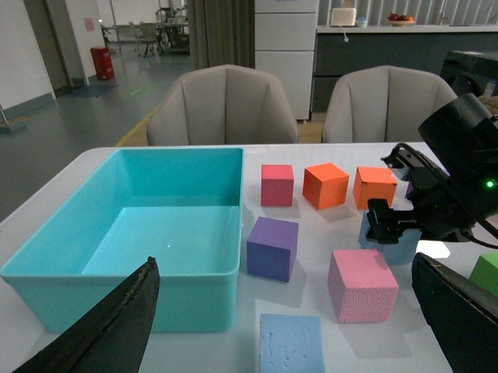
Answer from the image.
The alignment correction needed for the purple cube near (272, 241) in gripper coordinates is 0.9in right and 7.4in down.
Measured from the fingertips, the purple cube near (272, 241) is 11.9in away.
